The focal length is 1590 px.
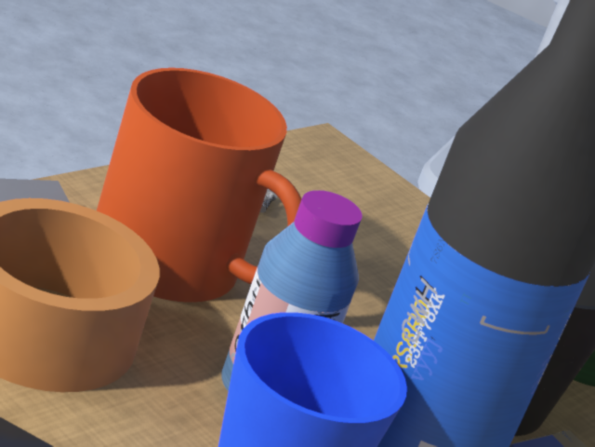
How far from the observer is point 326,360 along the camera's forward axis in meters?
0.712

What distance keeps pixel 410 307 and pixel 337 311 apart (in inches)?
3.14

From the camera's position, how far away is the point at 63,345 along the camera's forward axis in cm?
73.9

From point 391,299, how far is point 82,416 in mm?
156

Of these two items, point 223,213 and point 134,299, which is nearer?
point 134,299

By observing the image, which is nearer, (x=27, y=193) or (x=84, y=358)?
(x=84, y=358)

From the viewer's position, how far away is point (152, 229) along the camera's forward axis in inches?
32.62

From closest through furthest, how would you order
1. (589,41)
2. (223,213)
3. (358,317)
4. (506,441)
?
(589,41)
(506,441)
(223,213)
(358,317)

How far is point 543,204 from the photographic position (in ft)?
2.112

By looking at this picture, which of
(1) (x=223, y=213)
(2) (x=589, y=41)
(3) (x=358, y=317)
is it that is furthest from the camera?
(3) (x=358, y=317)

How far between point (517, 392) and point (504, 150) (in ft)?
0.378

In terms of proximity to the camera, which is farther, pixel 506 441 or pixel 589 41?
pixel 506 441

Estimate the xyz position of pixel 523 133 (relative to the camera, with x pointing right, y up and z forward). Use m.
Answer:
(0.092, 0.036, 0.645)

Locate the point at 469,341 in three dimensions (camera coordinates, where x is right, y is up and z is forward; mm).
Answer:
(73, -50, 678)

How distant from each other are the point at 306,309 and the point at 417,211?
10.98 inches

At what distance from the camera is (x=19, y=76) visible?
8.942 ft

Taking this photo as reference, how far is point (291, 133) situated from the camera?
1064 millimetres

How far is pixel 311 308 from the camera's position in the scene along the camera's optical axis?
758 mm

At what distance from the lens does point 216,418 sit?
0.773 metres

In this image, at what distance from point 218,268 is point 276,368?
0.489ft

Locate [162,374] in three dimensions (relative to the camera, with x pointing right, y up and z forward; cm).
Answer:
(-6.7, -7.5, 79.0)

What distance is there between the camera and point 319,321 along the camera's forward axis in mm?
705

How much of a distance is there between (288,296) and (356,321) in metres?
0.137
